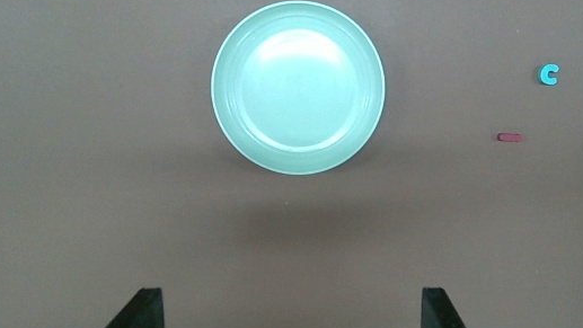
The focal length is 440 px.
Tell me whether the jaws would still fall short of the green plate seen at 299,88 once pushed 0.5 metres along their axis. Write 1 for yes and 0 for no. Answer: 0
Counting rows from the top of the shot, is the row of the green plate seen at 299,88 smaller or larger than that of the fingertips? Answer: Smaller.
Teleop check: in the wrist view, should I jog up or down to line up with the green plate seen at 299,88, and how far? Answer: 0.083 metres up.
